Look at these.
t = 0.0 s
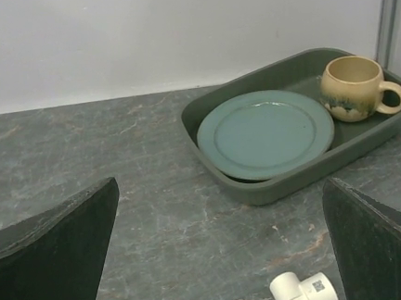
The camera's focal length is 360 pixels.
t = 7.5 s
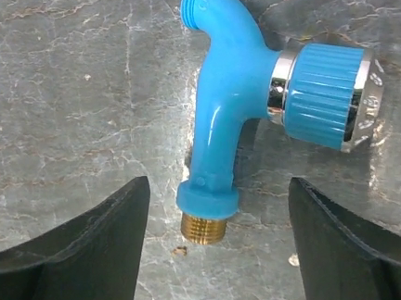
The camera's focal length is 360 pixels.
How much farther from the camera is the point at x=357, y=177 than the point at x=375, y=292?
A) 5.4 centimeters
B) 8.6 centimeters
B

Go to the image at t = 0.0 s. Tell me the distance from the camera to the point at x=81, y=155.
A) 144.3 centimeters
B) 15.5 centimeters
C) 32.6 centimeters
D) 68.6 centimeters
D

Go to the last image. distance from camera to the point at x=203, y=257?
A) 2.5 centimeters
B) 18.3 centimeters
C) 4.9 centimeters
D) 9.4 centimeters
B

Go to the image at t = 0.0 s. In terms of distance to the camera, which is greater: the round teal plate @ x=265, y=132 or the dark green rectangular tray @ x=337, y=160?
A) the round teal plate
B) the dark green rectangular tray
A

